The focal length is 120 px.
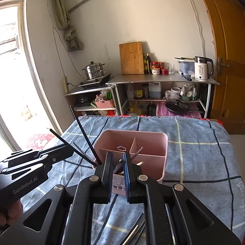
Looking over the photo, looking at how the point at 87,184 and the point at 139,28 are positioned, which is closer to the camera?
the point at 87,184

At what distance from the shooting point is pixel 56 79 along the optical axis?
1255 mm

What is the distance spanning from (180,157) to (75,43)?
1.859 metres

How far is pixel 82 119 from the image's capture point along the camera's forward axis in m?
0.636

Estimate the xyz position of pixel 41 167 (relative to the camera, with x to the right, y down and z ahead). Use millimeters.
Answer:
(-85, 47, 93)

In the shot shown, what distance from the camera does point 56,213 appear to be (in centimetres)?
4.0

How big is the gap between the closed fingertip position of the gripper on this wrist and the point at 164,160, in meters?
0.118

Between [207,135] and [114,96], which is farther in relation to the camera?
[114,96]

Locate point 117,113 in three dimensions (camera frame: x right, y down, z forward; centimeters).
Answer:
(-5.3, -11.2, 139.0)

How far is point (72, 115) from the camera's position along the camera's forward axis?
1604mm

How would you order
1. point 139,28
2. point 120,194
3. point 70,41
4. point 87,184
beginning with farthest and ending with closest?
point 70,41 → point 139,28 → point 120,194 → point 87,184

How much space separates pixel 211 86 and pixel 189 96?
0.405m

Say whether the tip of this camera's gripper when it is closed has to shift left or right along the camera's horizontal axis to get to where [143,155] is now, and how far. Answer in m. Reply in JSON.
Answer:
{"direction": "right", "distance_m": 0.047}

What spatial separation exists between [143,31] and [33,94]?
1653 millimetres

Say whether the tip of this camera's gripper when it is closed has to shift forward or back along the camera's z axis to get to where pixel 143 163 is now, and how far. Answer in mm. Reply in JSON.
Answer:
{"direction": "forward", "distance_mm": 99}

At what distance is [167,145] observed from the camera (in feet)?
0.664

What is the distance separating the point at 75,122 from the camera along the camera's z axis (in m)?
0.628

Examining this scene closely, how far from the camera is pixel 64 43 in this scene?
1.223m

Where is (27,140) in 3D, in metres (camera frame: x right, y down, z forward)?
(-2.075, 0.385, 1.899)

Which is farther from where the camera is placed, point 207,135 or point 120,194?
point 207,135

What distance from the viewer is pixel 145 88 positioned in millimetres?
1456

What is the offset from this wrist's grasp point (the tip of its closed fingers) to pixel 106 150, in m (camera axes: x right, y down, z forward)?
(-0.029, 0.020, 0.118)

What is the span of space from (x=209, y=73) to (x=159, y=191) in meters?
1.239

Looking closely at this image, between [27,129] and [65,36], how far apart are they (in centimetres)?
257.5

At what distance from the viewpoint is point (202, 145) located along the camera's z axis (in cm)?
33.5

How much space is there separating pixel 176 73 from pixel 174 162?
1.282 meters

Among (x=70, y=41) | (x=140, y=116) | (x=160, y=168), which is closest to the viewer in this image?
(x=160, y=168)
